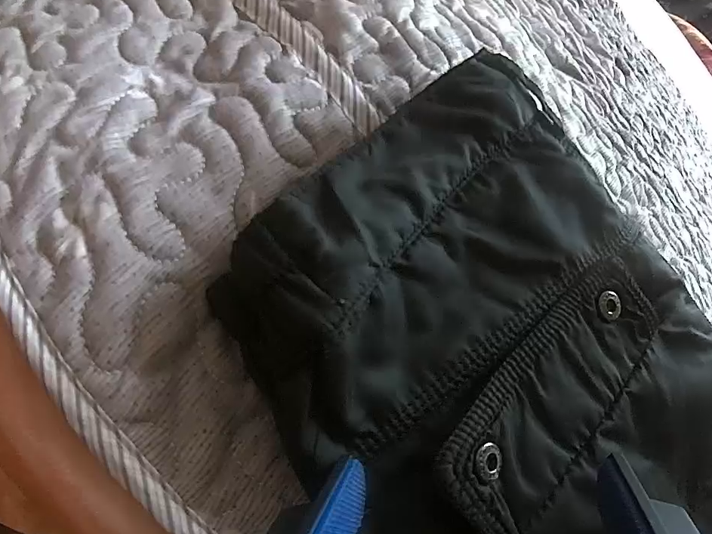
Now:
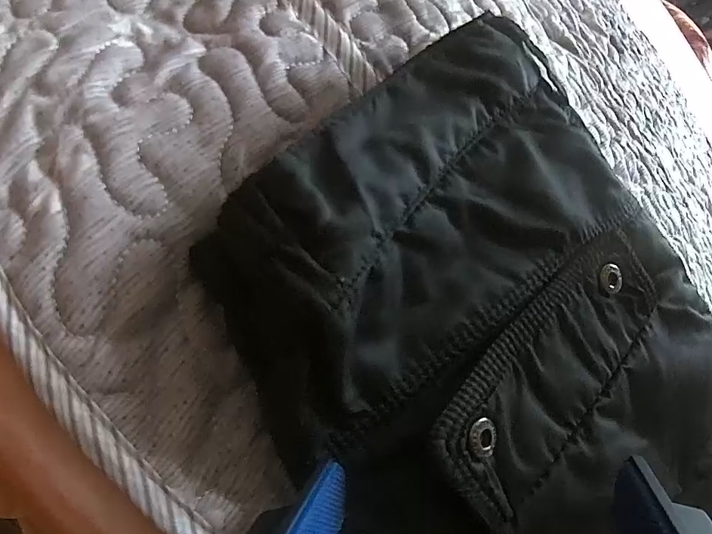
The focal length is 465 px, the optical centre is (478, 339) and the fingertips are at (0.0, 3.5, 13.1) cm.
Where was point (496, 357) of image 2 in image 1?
[499, 384]
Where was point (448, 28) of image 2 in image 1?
[449, 65]
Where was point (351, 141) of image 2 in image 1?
[347, 182]
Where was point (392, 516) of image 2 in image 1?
out of view
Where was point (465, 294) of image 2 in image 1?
[466, 322]
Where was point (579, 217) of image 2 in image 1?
[575, 245]
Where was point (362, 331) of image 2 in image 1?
[365, 354]
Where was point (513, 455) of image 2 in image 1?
[519, 478]
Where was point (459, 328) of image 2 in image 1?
[461, 355]
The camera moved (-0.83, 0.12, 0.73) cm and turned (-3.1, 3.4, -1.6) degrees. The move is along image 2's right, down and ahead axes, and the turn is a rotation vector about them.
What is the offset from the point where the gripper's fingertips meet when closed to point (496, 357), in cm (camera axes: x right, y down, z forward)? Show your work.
In image 1: (499, 384)
Lens distortion: small
Corrected for the turn = (499, 384) rotated by (3.1, -3.4, 1.6) degrees = (470, 359)
Shift in x = 470 - 496 = -26 px
Pixels from centre = 470 - 478 = -8 px
Depth = (focal length · move right - pixels from centre · move ahead) / shift = (465 · (-0.83) - (-8) · 0.73) / (-26) = (-385.95 - (-5.84)) / (-26) = -380.11 / (-26) = 14.6 cm
Right of the camera = (x - centre x) · depth / focal length = (496 - 478) · 14.6 / 465 = 0.6 cm
Down from the camera = (y - centre y) · depth / focal length = (357 - 339) · 14.6 / 465 = 0.6 cm
Offset = (right, down, depth) - fingertips = (0.6, 0.6, 14.6) - (0.0, 3.5, 13.1) = (0.6, -2.9, 1.5) cm
Would closing now pinch that exact spot? no
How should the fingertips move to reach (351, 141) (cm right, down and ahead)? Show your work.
In image 1: (347, 182)
Lens distortion: too large to triangulate
Estimated depth ≈ 11.5 cm
Right of the camera ≈ -3.5 cm
Down from the camera ≈ -5.4 cm
Offset = (right, down, depth) - fingertips = (-3.5, -5.4, 11.5) - (0.0, 3.5, 13.1) = (-3.5, -8.9, -1.6) cm
Would closing now pinch that exact spot? no
